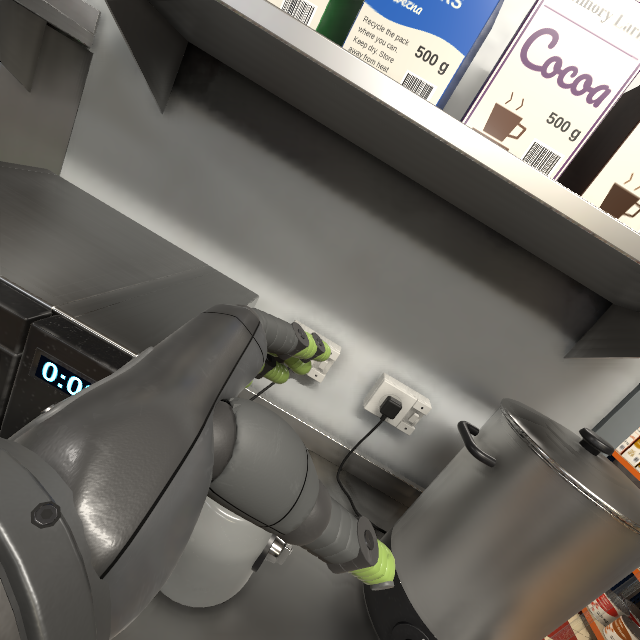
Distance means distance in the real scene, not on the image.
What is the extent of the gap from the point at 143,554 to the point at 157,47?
0.755 meters

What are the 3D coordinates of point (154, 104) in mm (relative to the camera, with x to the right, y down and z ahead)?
(-327, -425, 664)

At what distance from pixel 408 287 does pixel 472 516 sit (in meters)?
0.412

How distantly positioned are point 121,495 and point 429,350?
0.719 m

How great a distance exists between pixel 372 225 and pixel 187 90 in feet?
1.449

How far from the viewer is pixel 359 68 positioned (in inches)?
13.60

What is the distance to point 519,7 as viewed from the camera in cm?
54.8

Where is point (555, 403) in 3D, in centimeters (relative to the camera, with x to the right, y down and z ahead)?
(50.6, 17.9, 72.2)

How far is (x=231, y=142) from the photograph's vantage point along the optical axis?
664 mm

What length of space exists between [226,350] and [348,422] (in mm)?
738

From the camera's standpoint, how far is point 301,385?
792mm

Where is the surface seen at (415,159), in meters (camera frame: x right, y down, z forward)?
(0.138, -0.231, 0.485)

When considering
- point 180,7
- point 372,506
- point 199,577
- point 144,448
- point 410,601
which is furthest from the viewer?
point 372,506

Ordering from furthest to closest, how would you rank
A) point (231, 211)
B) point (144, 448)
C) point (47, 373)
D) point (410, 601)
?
1. point (231, 211)
2. point (410, 601)
3. point (47, 373)
4. point (144, 448)

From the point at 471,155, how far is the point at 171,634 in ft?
2.119

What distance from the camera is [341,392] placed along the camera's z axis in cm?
78.3

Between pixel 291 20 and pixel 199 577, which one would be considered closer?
pixel 291 20

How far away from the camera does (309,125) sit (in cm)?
63.7

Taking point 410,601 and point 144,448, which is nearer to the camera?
point 144,448

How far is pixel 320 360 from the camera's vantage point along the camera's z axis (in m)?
0.218

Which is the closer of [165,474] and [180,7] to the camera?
[165,474]

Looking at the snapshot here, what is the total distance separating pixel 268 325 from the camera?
0.499ft

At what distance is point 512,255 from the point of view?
25.69 inches
